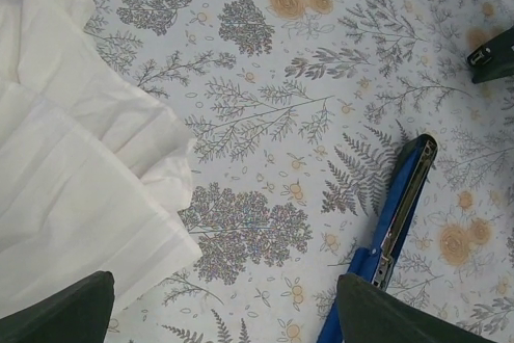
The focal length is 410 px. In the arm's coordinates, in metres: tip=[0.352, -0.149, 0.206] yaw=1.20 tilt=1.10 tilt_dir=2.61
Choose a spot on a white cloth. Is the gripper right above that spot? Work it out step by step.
White cloth: at (45, 174)
Spot straight below the gripper: (153, 295)
Error right in the image ≈ -0.085 m
Error up in the image ≈ 0.080 m
Image right, in the arm's axes = (cos(yaw), sin(yaw)) = (cos(1.20), sin(1.20)) = (0.362, 0.932)
Image up, in the arm's axes = (-sin(yaw), cos(yaw)) = (-0.932, 0.362)
Move = error right * image right + error up * image up = -0.085 * (0.362, 0.932) + 0.080 * (-0.932, 0.362) = (-0.105, -0.050) m
Goal = tip + move = (0.352, -0.149) + (-0.105, -0.050) = (0.247, -0.199) m
Length of the move = sqrt((-0.105)^2 + (-0.050)^2) = 0.116 m
Lined up (within 0.02 m)? 0.116 >= 0.02, so no
